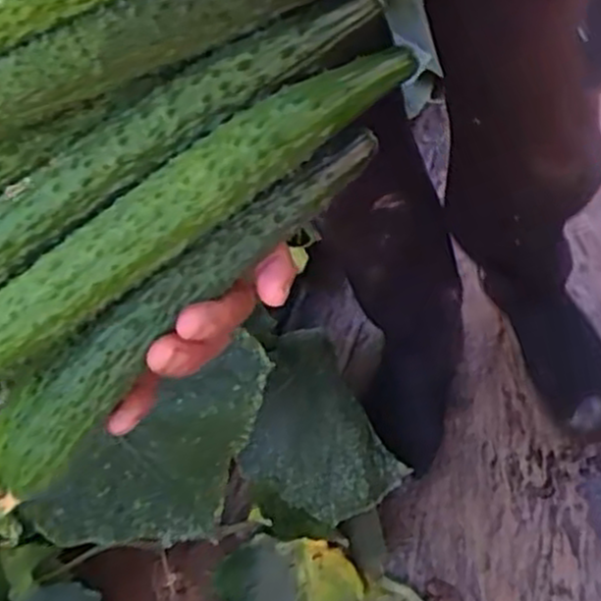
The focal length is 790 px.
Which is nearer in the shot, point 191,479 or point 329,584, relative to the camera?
point 191,479

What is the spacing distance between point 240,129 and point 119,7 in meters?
0.07

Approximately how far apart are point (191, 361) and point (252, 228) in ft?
0.21

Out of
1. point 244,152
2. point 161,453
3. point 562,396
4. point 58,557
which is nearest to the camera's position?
point 244,152

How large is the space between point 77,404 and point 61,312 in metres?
0.04

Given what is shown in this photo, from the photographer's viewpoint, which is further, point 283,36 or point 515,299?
point 515,299

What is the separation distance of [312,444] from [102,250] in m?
0.53

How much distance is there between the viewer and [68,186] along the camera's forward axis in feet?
1.16

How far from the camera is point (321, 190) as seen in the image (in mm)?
365

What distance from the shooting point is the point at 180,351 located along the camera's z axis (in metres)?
0.36

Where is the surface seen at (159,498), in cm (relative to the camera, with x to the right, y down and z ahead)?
(-12.0, 17.3, 75.7)

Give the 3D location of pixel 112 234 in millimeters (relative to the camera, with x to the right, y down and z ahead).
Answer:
(-77, -29, 349)

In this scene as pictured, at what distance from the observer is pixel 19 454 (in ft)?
1.24

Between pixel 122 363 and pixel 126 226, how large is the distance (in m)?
0.06

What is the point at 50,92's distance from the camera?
345 millimetres

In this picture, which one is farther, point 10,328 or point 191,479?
point 191,479

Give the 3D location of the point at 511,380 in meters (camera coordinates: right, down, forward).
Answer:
(0.272, 0.103, 1.002)

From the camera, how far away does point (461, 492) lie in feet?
3.12

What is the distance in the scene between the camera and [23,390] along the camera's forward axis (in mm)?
404

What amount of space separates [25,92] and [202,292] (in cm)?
11.1

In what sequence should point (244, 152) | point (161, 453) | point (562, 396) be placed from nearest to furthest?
point (244, 152) < point (161, 453) < point (562, 396)

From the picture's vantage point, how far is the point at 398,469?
891 millimetres

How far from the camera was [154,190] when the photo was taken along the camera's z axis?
347mm
